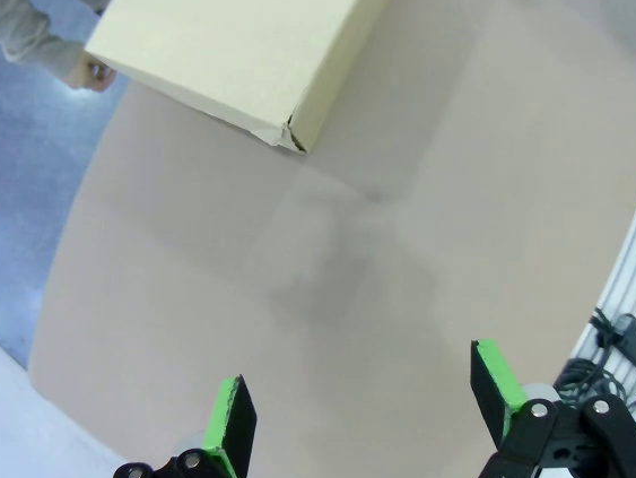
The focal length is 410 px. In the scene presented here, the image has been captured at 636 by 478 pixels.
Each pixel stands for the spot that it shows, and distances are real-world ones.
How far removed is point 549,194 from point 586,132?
9.1 cm

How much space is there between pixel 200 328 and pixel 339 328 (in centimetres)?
15.2

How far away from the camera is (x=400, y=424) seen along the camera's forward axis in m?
0.412

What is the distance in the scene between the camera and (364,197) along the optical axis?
407 mm

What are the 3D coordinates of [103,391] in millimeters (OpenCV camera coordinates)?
(-275, 191, 447)

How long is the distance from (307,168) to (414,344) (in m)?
0.212

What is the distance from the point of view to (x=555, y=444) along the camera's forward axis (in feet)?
0.242

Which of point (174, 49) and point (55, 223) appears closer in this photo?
point (174, 49)

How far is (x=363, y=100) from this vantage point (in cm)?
40.4

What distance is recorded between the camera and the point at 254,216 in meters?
0.419

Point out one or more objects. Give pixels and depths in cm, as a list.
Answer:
- box [249,37]: 29.7 cm

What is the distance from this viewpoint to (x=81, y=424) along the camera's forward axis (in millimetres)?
454

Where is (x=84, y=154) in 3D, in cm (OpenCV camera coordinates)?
(-88.4, -32.4, 135.2)

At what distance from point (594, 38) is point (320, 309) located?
0.462m

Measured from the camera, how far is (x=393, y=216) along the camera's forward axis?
40.5 cm

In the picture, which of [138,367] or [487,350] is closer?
[487,350]

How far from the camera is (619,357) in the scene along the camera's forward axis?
49.5cm
